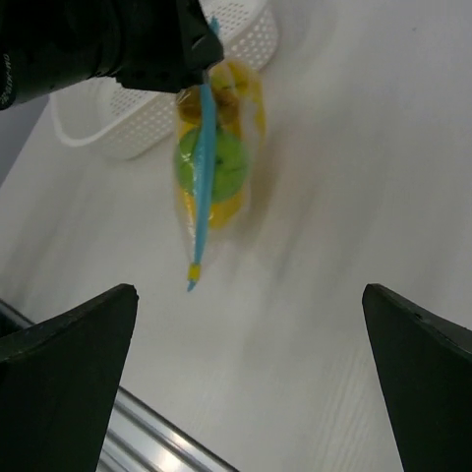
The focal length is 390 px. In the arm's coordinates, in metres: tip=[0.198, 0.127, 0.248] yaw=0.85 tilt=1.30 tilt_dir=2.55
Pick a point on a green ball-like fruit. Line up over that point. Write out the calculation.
Green ball-like fruit: pixel (219, 162)
Spot straight below the gripper: (362, 354)
Error right in the picture ≈ -0.080 m
Error up in the picture ≈ 0.148 m
Picture right, in the arm's axes = (cos(yaw), sin(yaw)) = (cos(0.85), sin(0.85)) = (0.660, 0.751)
Picture up, in the arm's axes = (-sin(yaw), cos(yaw)) = (-0.751, 0.660)
Move = error right · picture right + error up · picture up = -0.080 · (0.660, 0.751) + 0.148 · (-0.751, 0.660) = (-0.164, 0.038) m
Goal = tip + move = (0.198, 0.127) + (-0.164, 0.038) = (0.034, 0.165) m
Distance to move = √((-0.164)² + 0.038²) = 0.168 m
Lined up already (within 0.02 m)? 0.168 ≥ 0.02, so no
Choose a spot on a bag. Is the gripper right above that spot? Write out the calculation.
Bag: pixel (212, 139)
Spot straight below the gripper: (362, 354)
Error right in the picture ≈ -0.074 m
Error up in the picture ≈ 0.156 m
Picture right, in the arm's axes = (cos(yaw), sin(yaw)) = (cos(0.85), sin(0.85)) = (0.660, 0.751)
Picture up, in the arm's axes = (-sin(yaw), cos(yaw)) = (-0.751, 0.660)
Move = error right · picture right + error up · picture up = -0.074 · (0.660, 0.751) + 0.156 · (-0.751, 0.660) = (-0.166, 0.047) m
Goal = tip + move = (0.198, 0.127) + (-0.166, 0.047) = (0.032, 0.174) m
Distance to move = √((-0.166)² + 0.047²) = 0.173 m
Lined up (within 0.02 m)? 0.173 ≥ 0.02, so no
